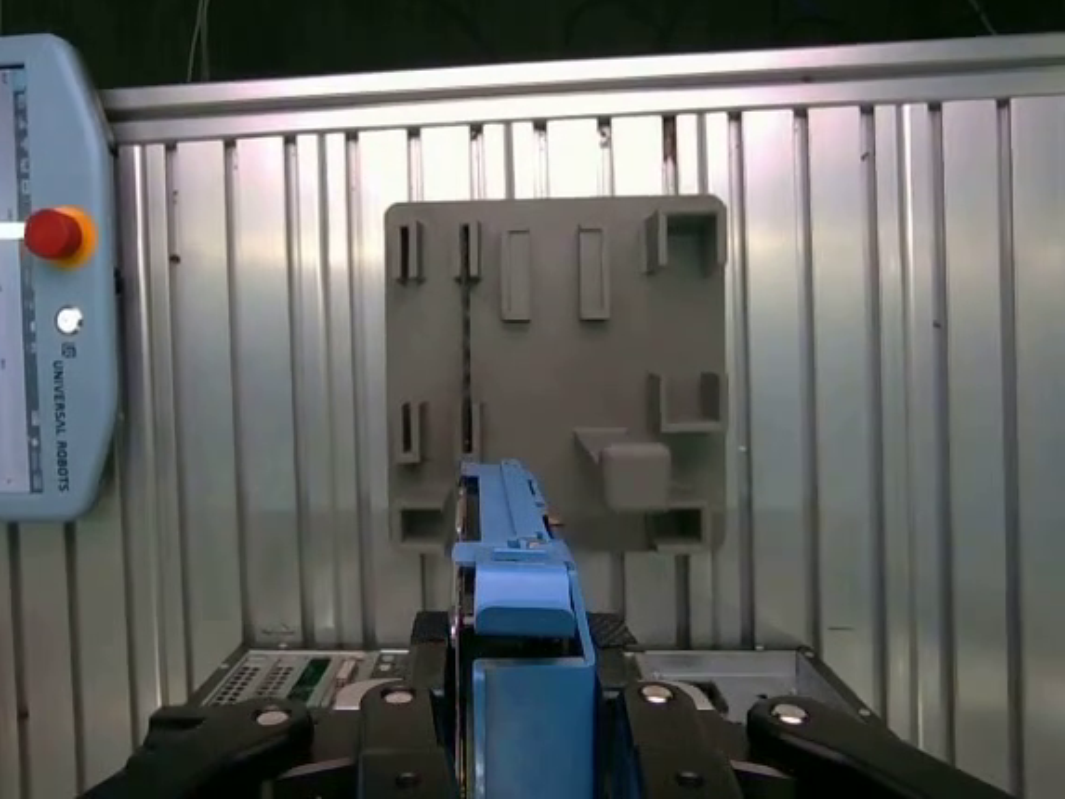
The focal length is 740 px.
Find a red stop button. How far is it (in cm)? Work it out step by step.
Location: (51, 231)
Edges: (53, 209), (53, 259)
Size in pixels = 259 - 209 = 50 px
True size ≈ 2.9 cm
Distance from the camera = focal length · true size / size in pixels = 740 · 2.9 / 50 = 42.9 cm
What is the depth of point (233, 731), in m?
0.101
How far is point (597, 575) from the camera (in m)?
0.457
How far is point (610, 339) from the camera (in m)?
0.446
